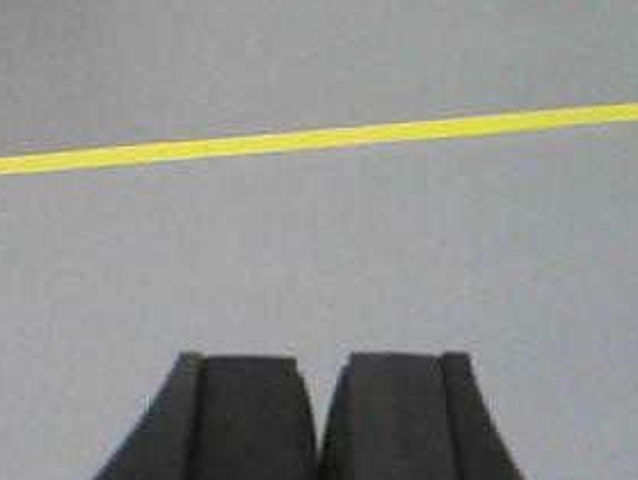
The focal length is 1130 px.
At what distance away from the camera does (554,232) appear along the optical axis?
1.593 m

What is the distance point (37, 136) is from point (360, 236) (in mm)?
618

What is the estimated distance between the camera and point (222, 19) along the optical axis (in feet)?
7.214

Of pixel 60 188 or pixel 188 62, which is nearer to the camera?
pixel 60 188

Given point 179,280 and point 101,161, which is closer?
point 179,280

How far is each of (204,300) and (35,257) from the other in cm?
27.3

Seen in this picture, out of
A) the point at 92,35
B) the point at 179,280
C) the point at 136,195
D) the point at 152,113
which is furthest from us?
the point at 92,35

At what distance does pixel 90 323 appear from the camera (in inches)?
58.70

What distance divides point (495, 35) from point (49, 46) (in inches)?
33.27

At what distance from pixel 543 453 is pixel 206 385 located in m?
1.190

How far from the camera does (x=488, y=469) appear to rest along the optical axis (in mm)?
118

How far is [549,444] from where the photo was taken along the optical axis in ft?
4.208

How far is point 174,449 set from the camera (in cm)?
11.8

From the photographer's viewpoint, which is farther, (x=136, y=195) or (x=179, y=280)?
(x=136, y=195)

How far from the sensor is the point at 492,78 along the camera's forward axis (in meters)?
1.953

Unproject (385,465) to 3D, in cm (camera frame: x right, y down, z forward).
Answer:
(0.7, 2.2, 11.6)

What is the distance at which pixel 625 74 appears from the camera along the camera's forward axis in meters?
1.944

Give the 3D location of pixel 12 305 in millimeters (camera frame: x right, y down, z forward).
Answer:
(-408, 86, 1531)

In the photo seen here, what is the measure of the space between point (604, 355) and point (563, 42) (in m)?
0.835

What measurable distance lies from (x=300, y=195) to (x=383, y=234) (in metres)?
0.161

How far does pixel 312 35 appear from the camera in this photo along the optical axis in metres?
2.122

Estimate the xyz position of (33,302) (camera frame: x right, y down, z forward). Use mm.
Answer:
(-382, 83, 1533)

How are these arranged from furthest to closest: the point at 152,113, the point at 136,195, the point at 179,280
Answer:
1. the point at 152,113
2. the point at 136,195
3. the point at 179,280
